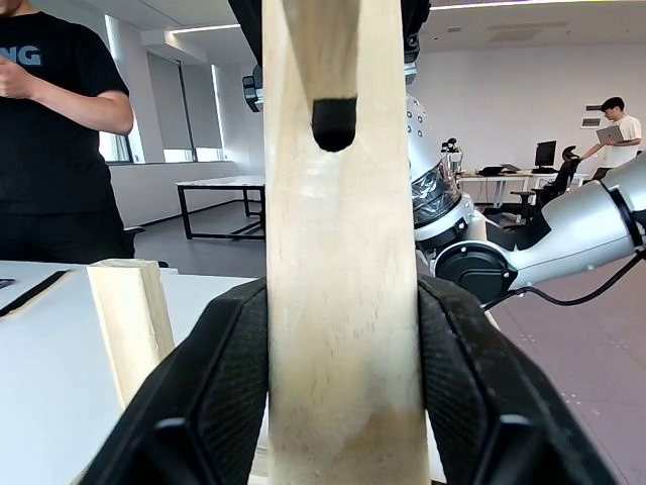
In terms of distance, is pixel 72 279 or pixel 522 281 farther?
pixel 72 279

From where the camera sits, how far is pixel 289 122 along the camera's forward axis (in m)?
0.078

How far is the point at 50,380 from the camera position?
1.374 ft

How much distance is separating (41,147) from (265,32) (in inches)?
46.22

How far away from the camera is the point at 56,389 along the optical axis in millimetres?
401

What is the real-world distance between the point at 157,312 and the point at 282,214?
6.42 inches

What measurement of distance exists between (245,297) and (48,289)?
902mm

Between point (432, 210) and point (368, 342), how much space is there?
24.4 cm

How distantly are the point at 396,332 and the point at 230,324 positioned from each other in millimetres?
40

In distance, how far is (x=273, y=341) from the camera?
8.0 centimetres

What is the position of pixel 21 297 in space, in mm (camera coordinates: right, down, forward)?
(-681, 75, 663)

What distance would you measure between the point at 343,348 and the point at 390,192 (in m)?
0.042

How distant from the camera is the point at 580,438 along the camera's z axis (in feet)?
0.153

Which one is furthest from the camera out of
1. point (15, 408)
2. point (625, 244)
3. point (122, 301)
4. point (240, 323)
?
point (15, 408)

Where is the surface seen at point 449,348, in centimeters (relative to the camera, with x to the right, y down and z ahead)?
(2.4, 1.7, 6.3)

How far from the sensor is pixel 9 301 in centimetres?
64.8

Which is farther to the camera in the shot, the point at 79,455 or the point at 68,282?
the point at 68,282

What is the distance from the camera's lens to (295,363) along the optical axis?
0.078 m

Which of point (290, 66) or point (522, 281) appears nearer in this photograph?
point (290, 66)

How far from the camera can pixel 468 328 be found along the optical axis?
6.3cm

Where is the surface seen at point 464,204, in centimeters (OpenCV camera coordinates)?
(13.0, -5.8, 30.6)

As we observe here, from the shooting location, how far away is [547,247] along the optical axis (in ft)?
0.949

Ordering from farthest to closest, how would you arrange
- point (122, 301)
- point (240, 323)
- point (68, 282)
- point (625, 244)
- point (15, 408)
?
1. point (68, 282)
2. point (15, 408)
3. point (625, 244)
4. point (122, 301)
5. point (240, 323)
